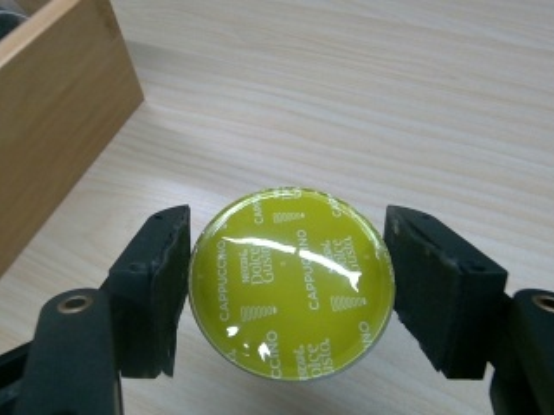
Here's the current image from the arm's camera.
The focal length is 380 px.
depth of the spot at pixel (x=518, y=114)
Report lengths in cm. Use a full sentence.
The camera's distance to the spot at pixel (x=518, y=114) comes out to 23.3 cm.
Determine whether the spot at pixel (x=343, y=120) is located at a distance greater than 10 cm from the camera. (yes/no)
yes
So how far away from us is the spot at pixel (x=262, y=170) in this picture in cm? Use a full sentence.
Looking through the camera, the spot at pixel (x=262, y=170) is about 20.8 cm away.
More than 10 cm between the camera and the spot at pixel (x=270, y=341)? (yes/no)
no
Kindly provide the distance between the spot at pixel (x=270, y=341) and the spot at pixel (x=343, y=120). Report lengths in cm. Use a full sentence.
The spot at pixel (x=270, y=341) and the spot at pixel (x=343, y=120) sit about 17.8 cm from each other.
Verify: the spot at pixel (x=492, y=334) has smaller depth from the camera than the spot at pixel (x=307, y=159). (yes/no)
yes
